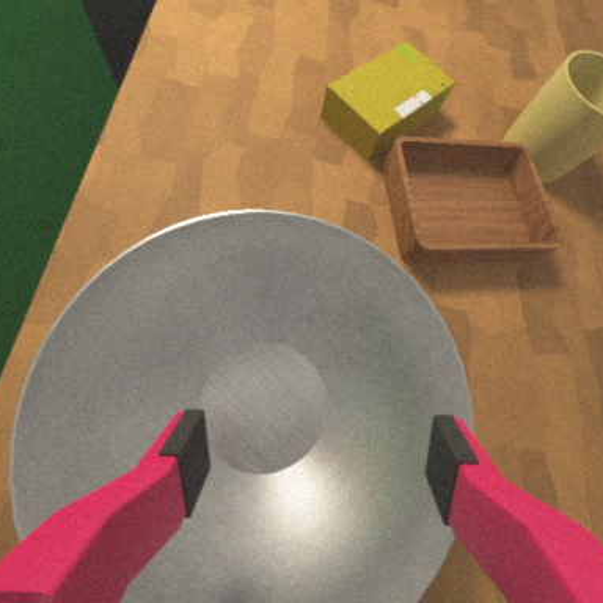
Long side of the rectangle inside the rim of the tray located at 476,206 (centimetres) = 12
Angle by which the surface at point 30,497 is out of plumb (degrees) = 8
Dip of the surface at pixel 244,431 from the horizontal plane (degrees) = 0
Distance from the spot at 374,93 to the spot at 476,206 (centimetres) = 13
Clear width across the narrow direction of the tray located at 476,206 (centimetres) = 9
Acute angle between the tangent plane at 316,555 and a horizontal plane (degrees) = 49
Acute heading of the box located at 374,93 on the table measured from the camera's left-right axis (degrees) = 43
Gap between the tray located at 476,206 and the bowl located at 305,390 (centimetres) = 7
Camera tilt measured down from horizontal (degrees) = 69
